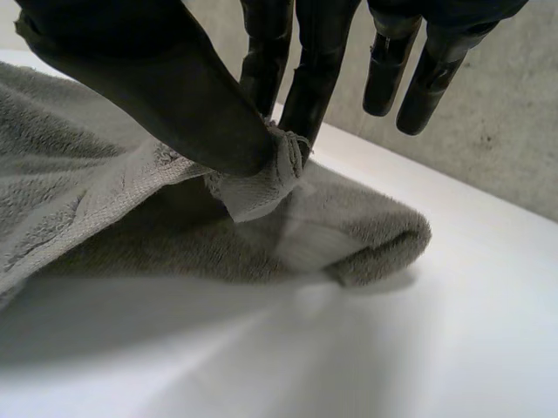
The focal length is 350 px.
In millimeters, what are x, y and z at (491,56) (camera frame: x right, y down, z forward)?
(317, -222, 501)

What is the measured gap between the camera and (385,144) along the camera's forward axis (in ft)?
2.074

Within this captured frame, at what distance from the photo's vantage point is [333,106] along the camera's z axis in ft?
2.235

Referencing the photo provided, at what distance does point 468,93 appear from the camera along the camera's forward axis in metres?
0.531

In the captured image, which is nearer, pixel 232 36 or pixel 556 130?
pixel 556 130

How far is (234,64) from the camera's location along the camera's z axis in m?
0.816

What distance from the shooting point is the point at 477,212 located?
0.481 metres

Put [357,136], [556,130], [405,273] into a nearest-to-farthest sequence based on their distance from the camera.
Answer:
[405,273], [556,130], [357,136]

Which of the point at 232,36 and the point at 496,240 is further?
the point at 232,36

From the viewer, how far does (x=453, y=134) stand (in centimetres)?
55.8

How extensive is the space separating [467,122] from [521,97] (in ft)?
0.248

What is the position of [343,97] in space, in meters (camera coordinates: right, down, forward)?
(0.130, -0.210, 0.664)

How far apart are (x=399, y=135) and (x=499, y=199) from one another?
0.627ft

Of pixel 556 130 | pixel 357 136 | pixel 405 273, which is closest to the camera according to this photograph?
pixel 405 273

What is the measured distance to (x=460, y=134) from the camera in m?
0.552

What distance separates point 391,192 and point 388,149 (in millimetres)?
177

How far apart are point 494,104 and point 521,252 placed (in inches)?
9.26

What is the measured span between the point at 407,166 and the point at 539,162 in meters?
0.182

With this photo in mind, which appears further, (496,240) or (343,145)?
(343,145)

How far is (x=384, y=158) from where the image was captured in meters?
0.588

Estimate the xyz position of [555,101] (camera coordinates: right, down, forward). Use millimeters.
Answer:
(386, -145, 469)

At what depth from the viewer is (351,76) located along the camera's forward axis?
0.643 m

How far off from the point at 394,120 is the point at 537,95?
8.14 inches
